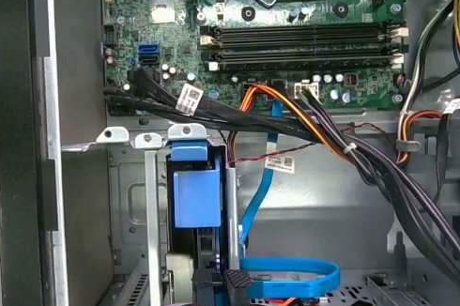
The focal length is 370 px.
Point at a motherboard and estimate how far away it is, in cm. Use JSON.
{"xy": [222, 3], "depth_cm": 30.6}
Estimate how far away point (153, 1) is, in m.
0.308
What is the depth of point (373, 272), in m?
0.325
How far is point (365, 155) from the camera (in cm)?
25.2
